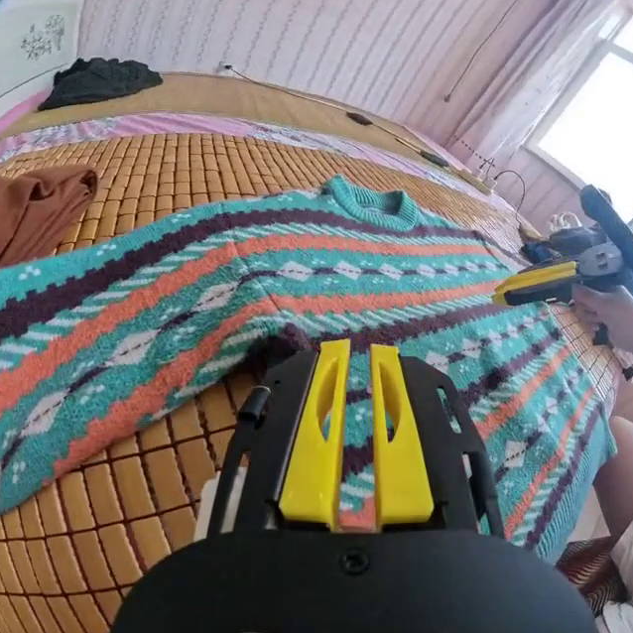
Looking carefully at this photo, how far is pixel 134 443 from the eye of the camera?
15.2 cm

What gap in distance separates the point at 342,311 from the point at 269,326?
9.0 centimetres

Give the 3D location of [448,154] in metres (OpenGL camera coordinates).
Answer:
(0.740, 0.988, -1.391)

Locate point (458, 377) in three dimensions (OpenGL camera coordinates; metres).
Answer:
(0.145, -0.062, -0.256)

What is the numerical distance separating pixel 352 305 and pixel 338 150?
22.60 inches

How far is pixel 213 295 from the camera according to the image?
0.219 metres

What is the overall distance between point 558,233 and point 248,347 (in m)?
0.978

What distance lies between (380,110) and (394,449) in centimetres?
197.5

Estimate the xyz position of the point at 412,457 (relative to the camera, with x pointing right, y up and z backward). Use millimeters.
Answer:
(25, -38, -67)

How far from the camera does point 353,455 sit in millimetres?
170

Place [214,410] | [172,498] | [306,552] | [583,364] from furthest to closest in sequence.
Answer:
[583,364], [214,410], [172,498], [306,552]

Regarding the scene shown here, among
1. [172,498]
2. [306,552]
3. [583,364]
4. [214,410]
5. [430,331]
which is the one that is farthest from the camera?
[583,364]

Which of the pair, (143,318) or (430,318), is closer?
(143,318)

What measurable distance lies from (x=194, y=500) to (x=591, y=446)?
490 mm

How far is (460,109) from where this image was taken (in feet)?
5.025

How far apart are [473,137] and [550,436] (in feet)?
6.946

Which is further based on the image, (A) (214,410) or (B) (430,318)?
(B) (430,318)

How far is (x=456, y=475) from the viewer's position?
0.059 m

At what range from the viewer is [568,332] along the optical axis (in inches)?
18.65

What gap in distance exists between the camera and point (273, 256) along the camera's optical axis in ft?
0.894

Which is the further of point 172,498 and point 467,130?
point 467,130

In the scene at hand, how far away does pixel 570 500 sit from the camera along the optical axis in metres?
0.186

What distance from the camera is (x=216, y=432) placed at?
6.88 inches
